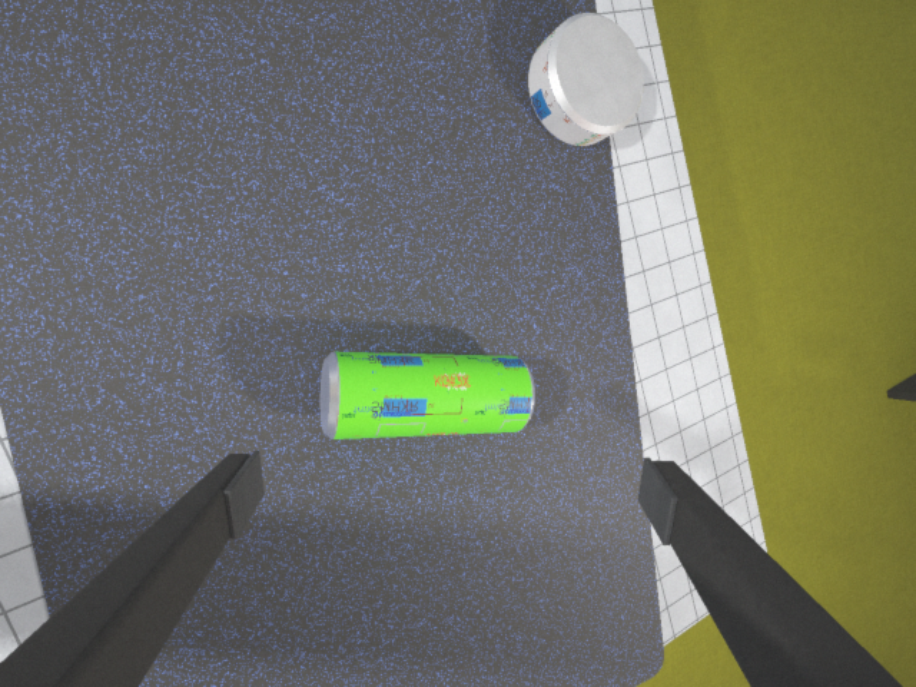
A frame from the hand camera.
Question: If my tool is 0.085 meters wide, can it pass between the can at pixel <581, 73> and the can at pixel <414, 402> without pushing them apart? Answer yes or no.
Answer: yes

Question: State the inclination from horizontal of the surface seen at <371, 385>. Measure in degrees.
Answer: 19°

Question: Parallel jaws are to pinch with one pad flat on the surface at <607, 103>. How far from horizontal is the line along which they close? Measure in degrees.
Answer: 90°

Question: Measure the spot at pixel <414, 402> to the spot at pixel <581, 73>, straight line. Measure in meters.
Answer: 0.259 meters

